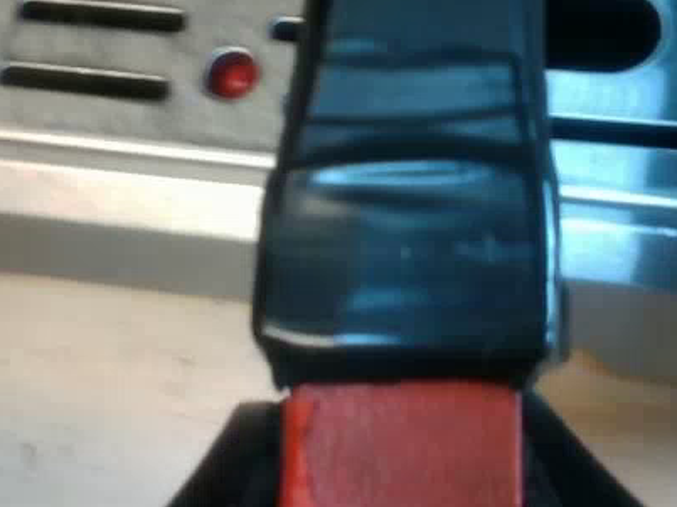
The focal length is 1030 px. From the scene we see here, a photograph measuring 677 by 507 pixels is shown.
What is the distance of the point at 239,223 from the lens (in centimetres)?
20.4

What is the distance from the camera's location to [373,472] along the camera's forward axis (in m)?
0.09

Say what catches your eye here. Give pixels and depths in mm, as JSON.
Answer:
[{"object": "handle", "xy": [415, 123], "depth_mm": 100}, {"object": "drip tray", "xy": [61, 22], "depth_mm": 219}]

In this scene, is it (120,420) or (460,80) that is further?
(120,420)

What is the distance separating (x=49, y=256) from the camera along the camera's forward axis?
0.23 m

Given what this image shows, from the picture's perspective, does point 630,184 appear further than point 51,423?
No

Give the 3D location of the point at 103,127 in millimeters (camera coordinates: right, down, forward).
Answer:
(-48, -26, 210)

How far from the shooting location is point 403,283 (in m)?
0.09

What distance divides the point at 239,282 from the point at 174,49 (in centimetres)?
5.1

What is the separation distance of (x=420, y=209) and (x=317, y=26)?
0.02 metres

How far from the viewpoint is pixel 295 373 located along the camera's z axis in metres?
0.10

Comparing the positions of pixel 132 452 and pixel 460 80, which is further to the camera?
pixel 132 452

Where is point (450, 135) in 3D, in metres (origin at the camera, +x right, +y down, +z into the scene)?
(0.011, -0.011, 0.099)

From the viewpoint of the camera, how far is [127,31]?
21.7cm

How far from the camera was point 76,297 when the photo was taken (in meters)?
0.26

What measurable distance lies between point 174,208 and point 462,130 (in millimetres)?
117

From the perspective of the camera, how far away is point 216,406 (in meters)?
0.24
